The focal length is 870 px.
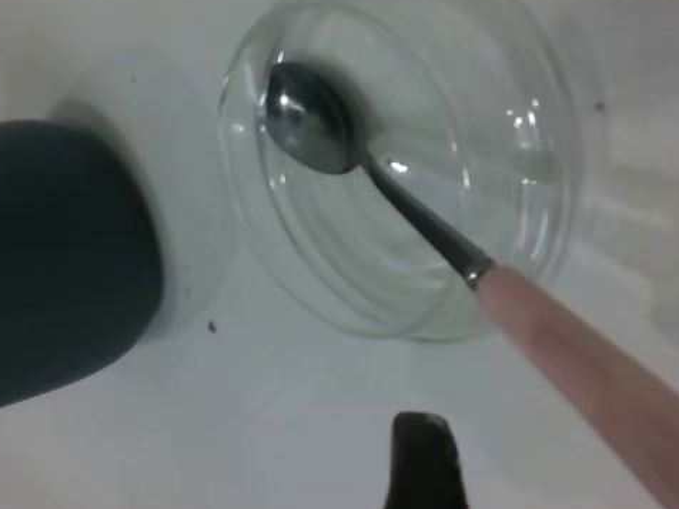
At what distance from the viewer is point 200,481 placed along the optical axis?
0.325 m

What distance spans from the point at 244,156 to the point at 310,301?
1.73 inches

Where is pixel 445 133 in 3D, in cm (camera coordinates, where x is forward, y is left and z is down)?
(18.5, -2.2, -2.6)

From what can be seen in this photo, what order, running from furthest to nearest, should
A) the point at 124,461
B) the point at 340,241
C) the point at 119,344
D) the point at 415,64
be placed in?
the point at 124,461 → the point at 119,344 → the point at 340,241 → the point at 415,64

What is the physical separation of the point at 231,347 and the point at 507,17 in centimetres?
14.9

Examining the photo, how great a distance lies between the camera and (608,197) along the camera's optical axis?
16.4cm

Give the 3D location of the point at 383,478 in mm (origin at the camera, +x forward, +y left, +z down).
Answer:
(243, -12, 62)

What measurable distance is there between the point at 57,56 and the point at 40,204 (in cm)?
6.5

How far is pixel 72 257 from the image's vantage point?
259mm

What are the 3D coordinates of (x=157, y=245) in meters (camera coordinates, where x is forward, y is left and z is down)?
(0.284, 0.060, -0.003)

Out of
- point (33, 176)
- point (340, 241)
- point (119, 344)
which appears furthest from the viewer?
point (119, 344)

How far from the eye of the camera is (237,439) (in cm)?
29.5

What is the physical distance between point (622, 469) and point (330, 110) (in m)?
0.100

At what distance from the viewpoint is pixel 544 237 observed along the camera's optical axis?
17.7cm

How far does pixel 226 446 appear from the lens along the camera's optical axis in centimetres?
30.2

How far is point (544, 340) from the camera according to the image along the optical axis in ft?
0.447

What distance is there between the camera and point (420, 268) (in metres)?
0.204

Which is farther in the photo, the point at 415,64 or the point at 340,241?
the point at 340,241

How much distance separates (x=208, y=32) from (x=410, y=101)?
0.229 feet

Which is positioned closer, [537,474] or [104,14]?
[537,474]

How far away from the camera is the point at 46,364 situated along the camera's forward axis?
0.265m

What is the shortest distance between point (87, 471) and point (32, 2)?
0.733ft
